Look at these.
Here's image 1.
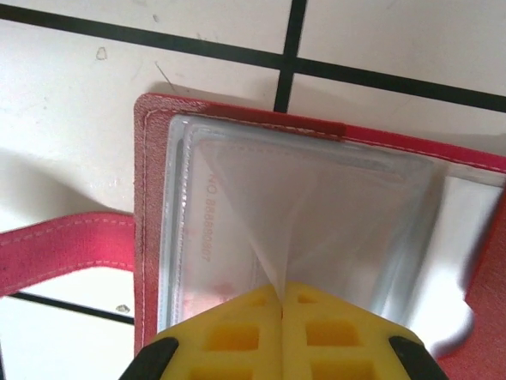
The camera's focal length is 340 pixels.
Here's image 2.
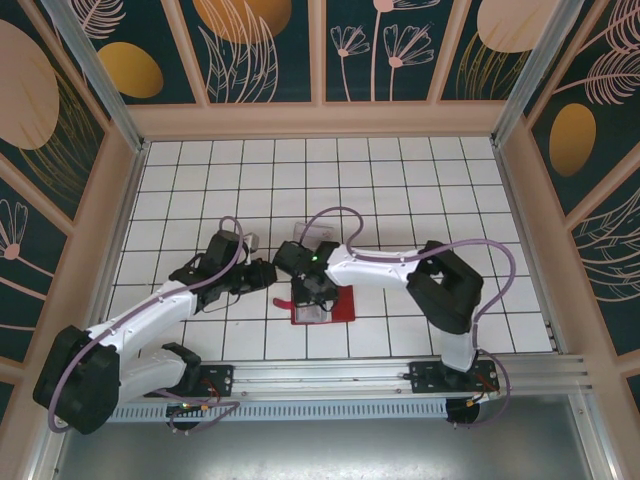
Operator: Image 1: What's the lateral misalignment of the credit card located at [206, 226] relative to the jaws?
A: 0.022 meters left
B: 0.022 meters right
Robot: A
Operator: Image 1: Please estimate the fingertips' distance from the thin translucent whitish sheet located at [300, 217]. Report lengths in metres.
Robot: 0.024 meters
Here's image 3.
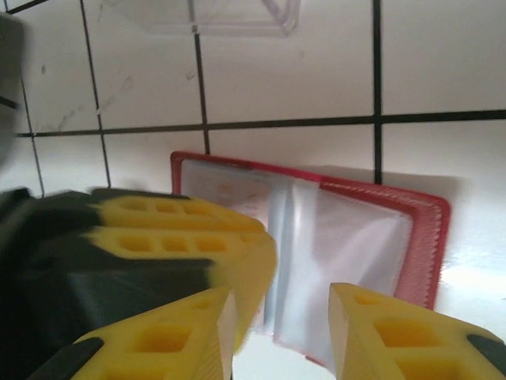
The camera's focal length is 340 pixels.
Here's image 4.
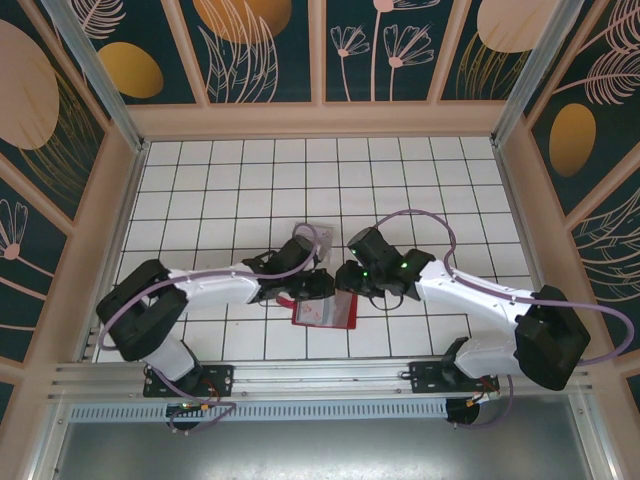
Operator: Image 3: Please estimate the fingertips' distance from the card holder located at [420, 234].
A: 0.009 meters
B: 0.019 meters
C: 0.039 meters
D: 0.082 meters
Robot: D
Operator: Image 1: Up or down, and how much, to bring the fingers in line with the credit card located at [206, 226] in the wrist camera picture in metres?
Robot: 0.014 meters up
